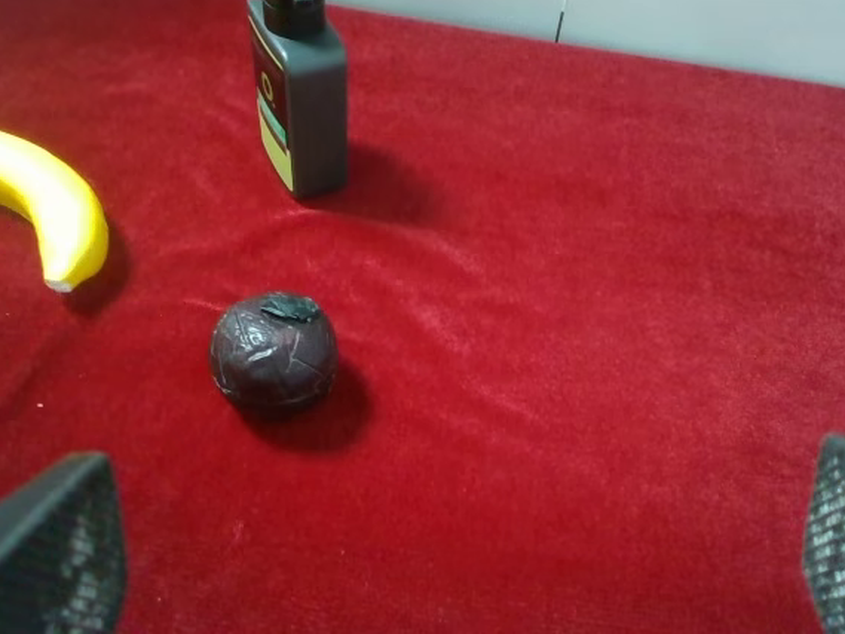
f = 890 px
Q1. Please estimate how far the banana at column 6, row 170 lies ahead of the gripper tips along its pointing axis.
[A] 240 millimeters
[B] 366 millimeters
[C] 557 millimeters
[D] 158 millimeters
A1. [B] 366 millimeters

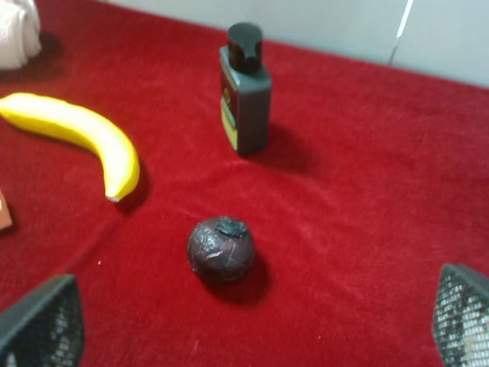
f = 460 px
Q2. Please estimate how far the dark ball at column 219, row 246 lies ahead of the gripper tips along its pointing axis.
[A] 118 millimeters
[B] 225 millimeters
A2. [B] 225 millimeters

